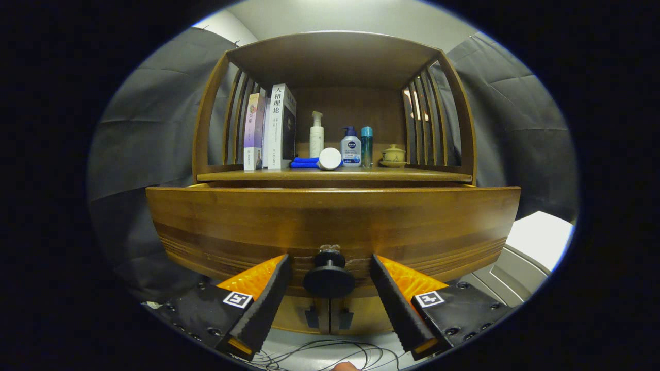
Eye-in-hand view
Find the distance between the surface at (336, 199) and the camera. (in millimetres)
About 132 millimetres.
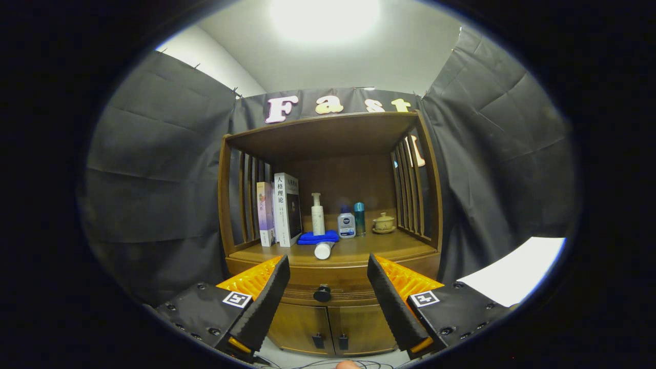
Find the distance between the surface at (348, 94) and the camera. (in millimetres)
About 1304 millimetres.
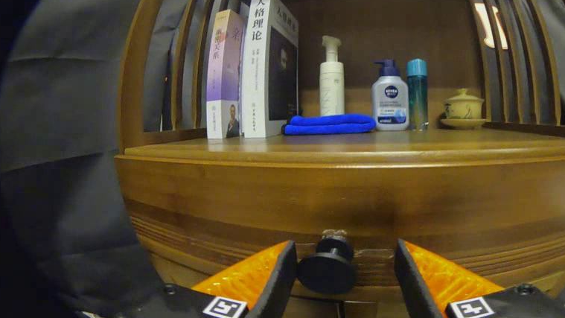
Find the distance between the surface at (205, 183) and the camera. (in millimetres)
About 204 millimetres.
